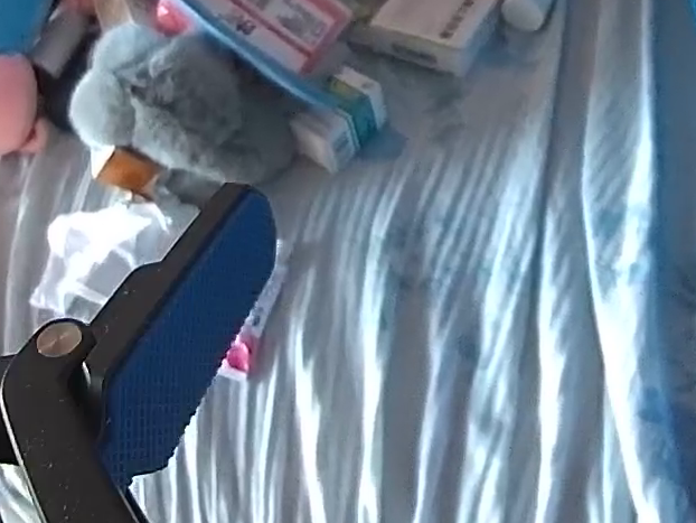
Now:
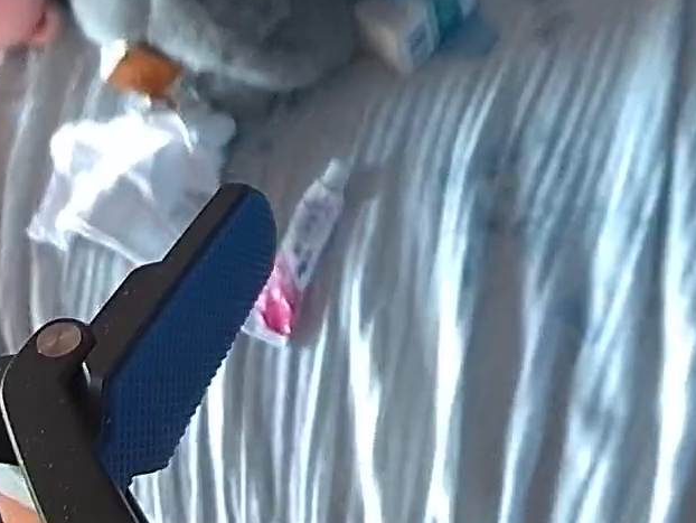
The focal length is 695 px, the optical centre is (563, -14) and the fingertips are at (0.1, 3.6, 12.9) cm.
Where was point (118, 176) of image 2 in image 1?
[107, 251]
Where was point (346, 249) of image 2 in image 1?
[290, 306]
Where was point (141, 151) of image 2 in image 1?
[125, 233]
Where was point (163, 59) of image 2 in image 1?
[143, 161]
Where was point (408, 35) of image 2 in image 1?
[334, 141]
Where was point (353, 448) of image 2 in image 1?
[300, 457]
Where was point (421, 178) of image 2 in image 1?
[347, 251]
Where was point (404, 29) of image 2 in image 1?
[330, 137]
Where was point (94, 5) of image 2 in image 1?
[88, 116]
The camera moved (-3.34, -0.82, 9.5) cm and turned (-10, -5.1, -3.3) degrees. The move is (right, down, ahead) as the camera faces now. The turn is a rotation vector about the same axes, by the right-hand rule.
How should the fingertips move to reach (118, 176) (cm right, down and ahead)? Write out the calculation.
In image 1: (107, 251)
Lens distortion: too large to triangulate
Depth ≈ 27.4 cm
Right of the camera ≈ -21.3 cm
Down from the camera ≈ 9.1 cm
Offset = (right, down, depth) - fingertips = (-21.3, 9.1, 27.4) - (0.1, 3.6, 12.9) = (-21.4, 5.5, 14.5) cm
Is that point where the fingertips would close? no
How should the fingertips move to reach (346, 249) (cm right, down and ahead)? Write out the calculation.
In image 1: (290, 306)
Lens distortion: too large to triangulate
Depth ≈ 28.2 cm
Right of the camera ≈ -9.6 cm
Down from the camera ≈ 11.7 cm
Offset = (right, down, depth) - fingertips = (-9.6, 11.7, 28.2) - (0.1, 3.6, 12.9) = (-9.7, 8.1, 15.3) cm
Is that point where the fingertips would close? no
